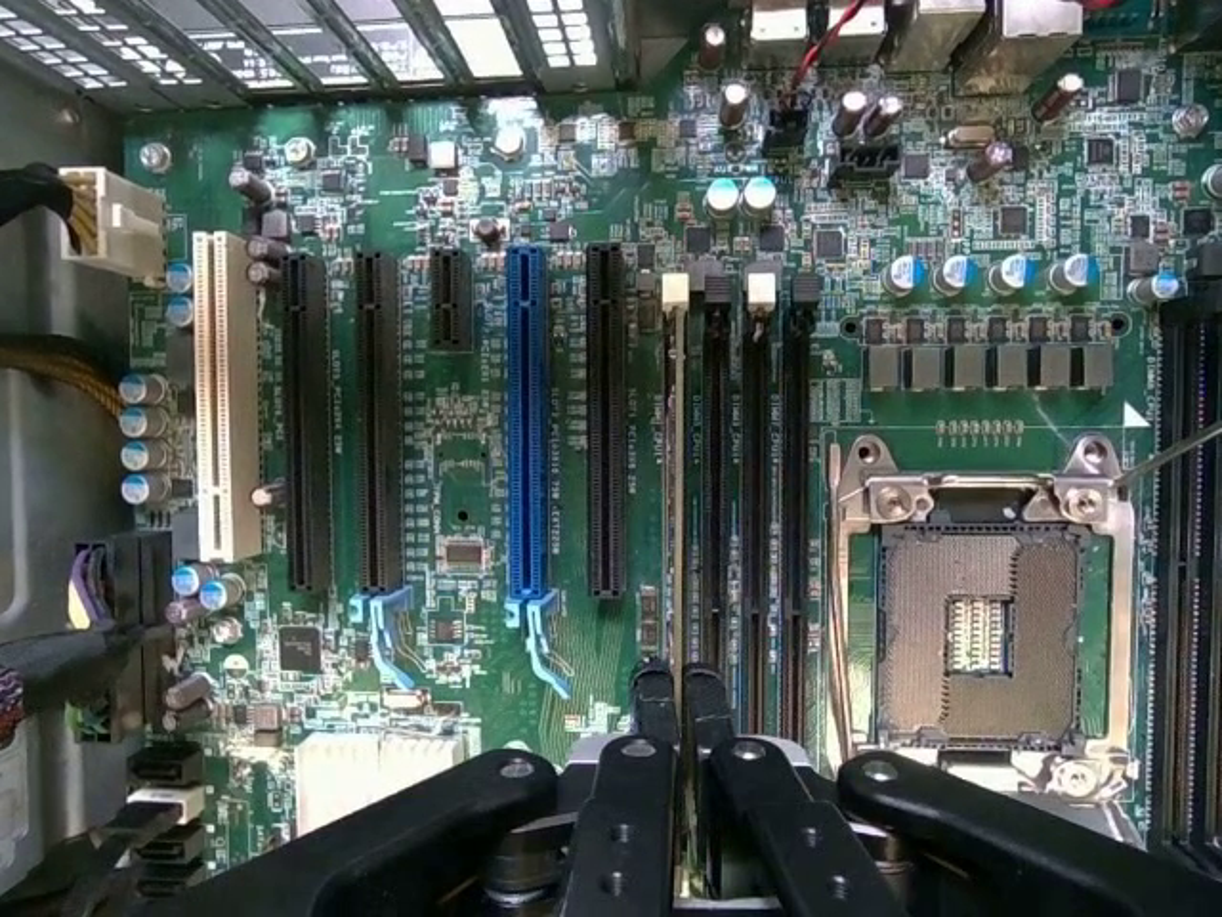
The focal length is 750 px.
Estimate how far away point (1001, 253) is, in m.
0.19
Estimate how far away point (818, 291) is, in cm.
17.5
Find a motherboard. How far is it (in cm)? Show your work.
Pixel: (558, 390)
Endpoints: (133, 462), (1158, 428)
Size in the image = sqrt((1158 - 133)**2 + (462 - 428)**2) = 1026 px
True size ~ 26.9 cm
Distance = focal length * true size / size in the image = 750 * 26.9 / 1026 = 19.7 cm
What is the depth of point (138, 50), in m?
0.18
